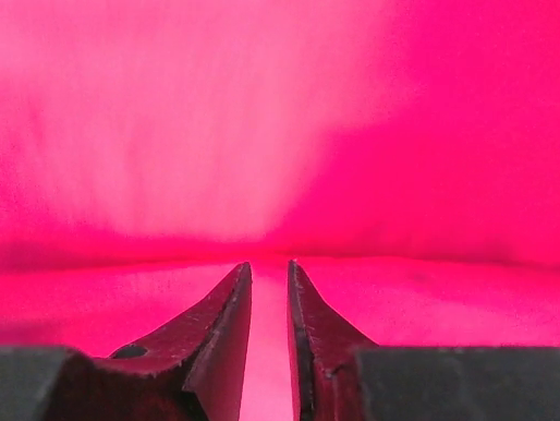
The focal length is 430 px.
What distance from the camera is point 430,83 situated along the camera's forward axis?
0.439ft

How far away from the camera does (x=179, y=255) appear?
0.174m

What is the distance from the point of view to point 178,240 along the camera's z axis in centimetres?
17.1

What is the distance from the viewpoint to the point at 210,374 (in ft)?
0.231

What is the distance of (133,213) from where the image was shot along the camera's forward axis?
16.8cm

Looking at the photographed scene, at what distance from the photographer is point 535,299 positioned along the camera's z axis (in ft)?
0.492

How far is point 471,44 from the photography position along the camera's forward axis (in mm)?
128

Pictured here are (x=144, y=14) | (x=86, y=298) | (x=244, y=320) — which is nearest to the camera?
(x=244, y=320)

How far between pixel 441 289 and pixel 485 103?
0.067 metres

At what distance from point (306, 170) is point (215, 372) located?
90 mm

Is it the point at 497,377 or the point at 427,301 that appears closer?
the point at 497,377

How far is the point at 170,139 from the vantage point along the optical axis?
0.154 meters

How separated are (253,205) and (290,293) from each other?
2.09 inches

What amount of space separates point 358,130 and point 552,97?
0.194 feet

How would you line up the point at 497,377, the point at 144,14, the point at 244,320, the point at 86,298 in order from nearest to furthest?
the point at 497,377 < the point at 244,320 < the point at 144,14 < the point at 86,298

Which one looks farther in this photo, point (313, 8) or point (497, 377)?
point (313, 8)

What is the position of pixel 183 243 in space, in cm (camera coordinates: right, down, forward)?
(-3.9, 1.3, 17.2)

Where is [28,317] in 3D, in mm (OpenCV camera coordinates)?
(-109, 47, 183)

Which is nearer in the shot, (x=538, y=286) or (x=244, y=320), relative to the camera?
(x=244, y=320)

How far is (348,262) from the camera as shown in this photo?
161 mm

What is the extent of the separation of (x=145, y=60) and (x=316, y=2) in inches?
2.34

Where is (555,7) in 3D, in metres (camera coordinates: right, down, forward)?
(0.078, -0.058, 0.121)

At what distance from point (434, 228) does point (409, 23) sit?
0.222ft
